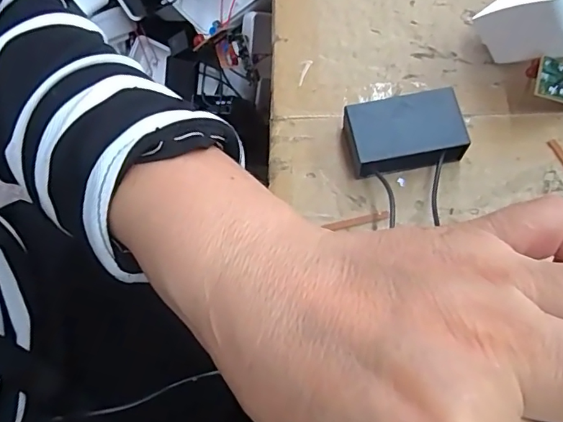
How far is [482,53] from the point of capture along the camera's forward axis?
234 millimetres

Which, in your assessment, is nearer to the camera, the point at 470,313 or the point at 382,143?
the point at 470,313

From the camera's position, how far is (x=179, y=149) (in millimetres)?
175

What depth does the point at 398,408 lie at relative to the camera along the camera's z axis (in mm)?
106

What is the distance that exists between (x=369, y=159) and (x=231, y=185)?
0.208 ft

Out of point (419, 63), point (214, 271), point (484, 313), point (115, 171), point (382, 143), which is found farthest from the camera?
point (419, 63)

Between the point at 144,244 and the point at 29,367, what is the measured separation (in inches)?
8.63

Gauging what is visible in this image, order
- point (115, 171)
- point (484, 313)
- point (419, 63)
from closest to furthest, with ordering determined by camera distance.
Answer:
point (484, 313), point (115, 171), point (419, 63)

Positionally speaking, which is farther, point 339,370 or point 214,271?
point 214,271

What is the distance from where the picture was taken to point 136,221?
0.552 feet

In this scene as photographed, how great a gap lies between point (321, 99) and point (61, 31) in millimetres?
121

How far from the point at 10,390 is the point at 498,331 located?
0.309 meters

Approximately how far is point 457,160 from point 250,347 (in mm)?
135

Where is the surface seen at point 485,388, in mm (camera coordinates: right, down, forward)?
(44, 38, 102)

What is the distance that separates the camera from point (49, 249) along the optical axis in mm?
396

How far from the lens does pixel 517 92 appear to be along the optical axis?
8.74 inches

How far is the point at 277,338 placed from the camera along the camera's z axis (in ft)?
0.421

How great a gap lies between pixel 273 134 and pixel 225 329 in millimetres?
113

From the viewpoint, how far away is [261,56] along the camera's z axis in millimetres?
423

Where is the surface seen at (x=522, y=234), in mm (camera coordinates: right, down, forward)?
(67, 7, 132)

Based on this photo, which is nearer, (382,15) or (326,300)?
(326,300)

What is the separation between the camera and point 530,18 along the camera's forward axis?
7.53 inches

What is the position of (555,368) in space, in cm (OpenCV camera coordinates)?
(6.0, 3.4, 10.2)
